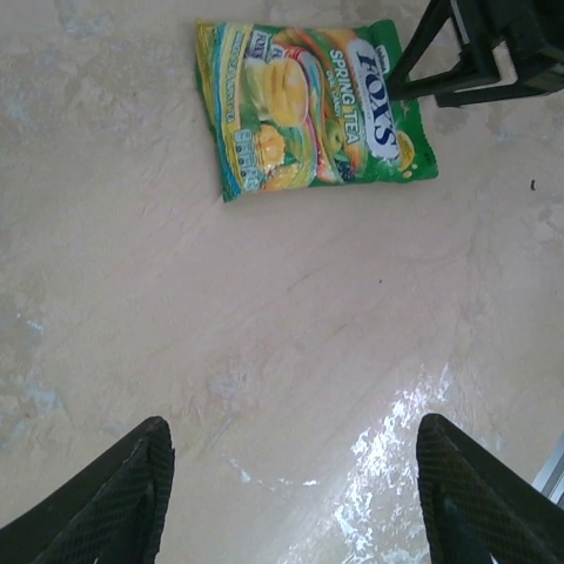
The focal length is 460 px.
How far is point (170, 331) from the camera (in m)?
0.297
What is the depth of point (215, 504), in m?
0.286
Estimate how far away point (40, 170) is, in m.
0.293
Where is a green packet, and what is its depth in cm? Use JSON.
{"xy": [301, 114], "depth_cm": 31.4}
